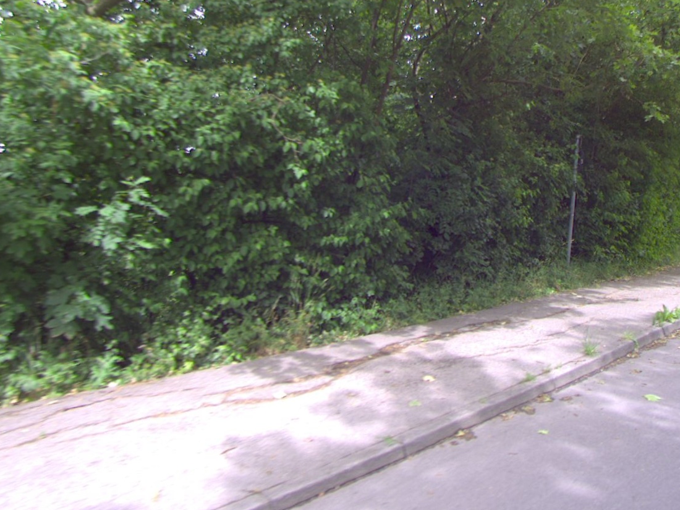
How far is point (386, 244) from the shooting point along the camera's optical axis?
778 cm

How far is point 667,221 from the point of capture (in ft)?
52.8

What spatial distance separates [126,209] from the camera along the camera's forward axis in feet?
18.9

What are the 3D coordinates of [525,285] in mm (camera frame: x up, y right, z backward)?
(-452, 2889, -9450)

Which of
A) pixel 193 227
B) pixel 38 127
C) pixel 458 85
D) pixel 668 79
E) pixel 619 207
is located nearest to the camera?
pixel 38 127

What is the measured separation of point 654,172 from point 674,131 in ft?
6.27

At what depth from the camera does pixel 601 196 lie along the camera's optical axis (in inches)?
488

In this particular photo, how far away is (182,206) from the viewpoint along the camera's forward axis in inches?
222

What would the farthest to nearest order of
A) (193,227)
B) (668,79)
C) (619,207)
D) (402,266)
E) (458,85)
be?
1. (619,207)
2. (668,79)
3. (458,85)
4. (402,266)
5. (193,227)

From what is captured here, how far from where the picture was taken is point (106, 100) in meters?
5.12

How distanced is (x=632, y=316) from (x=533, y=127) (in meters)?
5.73

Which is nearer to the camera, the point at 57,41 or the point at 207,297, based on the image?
the point at 57,41

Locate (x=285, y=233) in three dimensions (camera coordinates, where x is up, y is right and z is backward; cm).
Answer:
(25, -62, -717)

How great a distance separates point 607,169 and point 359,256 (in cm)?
825

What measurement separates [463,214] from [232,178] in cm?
425

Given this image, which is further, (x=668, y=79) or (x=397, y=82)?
(x=668, y=79)

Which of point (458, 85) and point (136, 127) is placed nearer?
point (136, 127)

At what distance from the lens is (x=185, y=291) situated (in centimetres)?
568

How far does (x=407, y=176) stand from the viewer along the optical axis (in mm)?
9079

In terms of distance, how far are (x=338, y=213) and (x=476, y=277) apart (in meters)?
3.68

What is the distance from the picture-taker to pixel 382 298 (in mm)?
8080

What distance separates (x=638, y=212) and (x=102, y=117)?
1240 cm

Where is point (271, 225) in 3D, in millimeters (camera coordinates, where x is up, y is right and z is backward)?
(308, -723, -6599)
